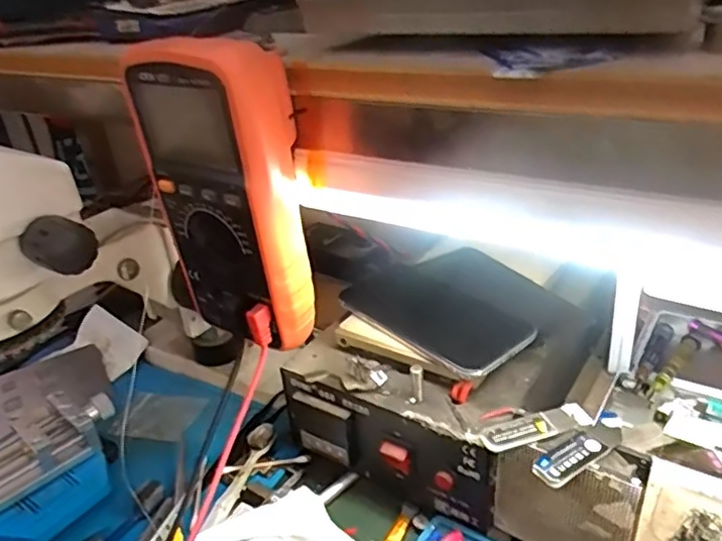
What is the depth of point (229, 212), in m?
0.334
